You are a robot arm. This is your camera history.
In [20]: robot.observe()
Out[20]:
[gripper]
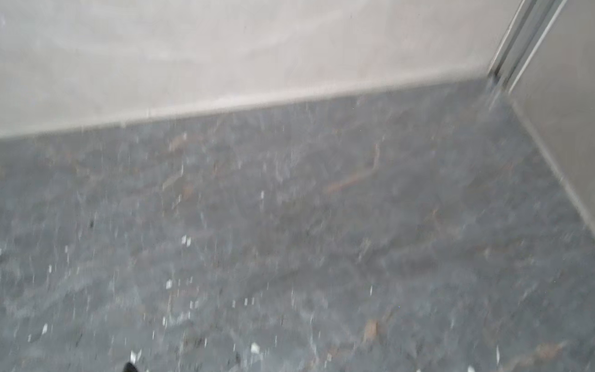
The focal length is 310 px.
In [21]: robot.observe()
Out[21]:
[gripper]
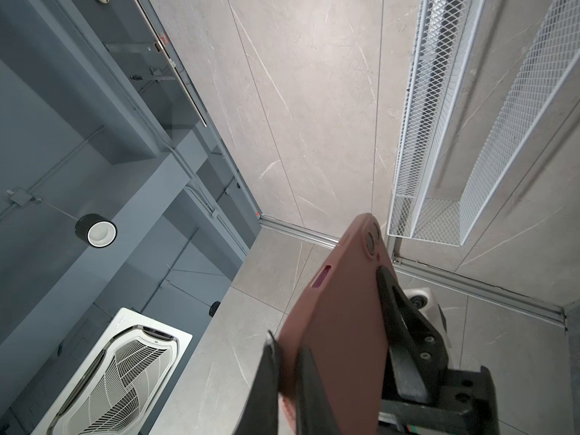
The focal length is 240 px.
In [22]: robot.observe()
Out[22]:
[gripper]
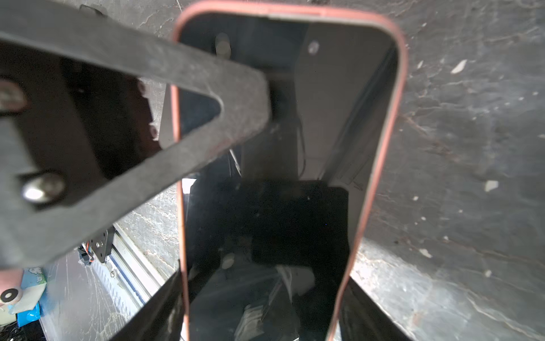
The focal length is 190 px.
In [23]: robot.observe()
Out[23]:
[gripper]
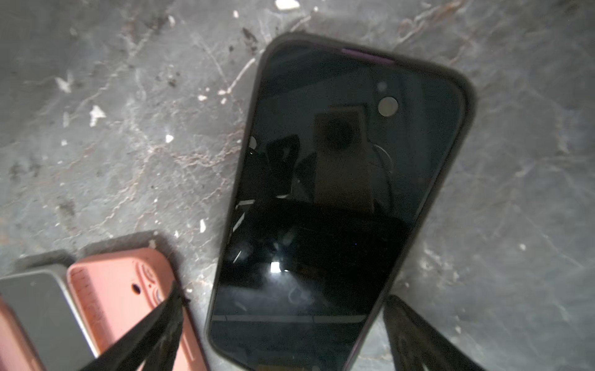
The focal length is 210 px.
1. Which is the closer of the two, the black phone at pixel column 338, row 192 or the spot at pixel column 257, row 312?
The black phone at pixel column 338, row 192
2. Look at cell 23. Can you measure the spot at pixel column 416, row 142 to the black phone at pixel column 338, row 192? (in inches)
1.4 inches
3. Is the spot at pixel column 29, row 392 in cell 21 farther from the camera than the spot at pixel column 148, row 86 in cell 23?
Yes
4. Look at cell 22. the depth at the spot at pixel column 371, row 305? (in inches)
2.7 inches
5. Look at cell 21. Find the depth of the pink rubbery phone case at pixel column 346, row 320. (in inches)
4.9 inches
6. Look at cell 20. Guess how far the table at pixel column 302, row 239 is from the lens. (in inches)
14.3 inches
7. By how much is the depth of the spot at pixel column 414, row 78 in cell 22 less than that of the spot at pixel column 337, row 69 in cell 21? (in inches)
12.1 inches
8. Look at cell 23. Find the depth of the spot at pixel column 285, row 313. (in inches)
4.3 inches
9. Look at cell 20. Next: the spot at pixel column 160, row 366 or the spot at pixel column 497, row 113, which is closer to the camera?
The spot at pixel column 160, row 366
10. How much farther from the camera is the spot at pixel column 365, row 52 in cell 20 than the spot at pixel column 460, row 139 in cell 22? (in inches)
15.1 inches
